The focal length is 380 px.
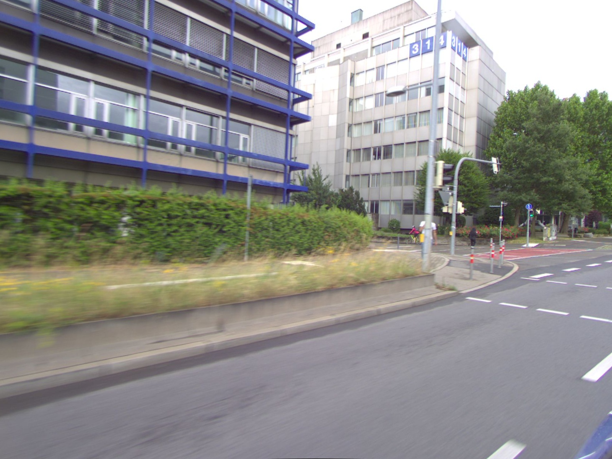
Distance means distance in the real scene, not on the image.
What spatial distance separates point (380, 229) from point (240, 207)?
1241 inches

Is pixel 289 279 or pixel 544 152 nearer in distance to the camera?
pixel 289 279

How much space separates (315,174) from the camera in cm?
4851

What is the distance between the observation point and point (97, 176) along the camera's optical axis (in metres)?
14.9

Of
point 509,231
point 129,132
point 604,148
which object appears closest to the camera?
point 129,132

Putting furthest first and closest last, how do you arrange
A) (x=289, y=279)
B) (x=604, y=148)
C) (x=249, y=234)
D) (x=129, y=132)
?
(x=604, y=148), (x=129, y=132), (x=249, y=234), (x=289, y=279)

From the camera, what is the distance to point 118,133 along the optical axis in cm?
1539

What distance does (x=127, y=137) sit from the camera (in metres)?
15.6

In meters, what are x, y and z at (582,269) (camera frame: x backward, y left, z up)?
(-13.23, -9.82, -1.37)

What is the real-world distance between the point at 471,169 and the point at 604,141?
18124mm

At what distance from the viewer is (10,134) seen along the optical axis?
13.0 meters

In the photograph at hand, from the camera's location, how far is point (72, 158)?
13510 mm

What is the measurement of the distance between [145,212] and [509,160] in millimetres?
39780

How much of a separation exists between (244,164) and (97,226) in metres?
9.70

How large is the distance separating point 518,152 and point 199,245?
35.0 metres

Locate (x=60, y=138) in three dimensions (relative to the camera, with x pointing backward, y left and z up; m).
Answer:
(-13.93, 8.85, 3.15)

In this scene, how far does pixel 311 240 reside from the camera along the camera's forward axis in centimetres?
1515

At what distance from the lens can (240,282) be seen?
19.6ft

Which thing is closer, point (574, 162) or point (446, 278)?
point (446, 278)

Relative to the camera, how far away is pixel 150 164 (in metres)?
15.3

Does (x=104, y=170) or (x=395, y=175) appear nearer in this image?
(x=104, y=170)

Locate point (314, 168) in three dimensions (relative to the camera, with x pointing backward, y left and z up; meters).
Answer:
(-53.29, -1.31, 8.30)

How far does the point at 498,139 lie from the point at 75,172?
41917 millimetres
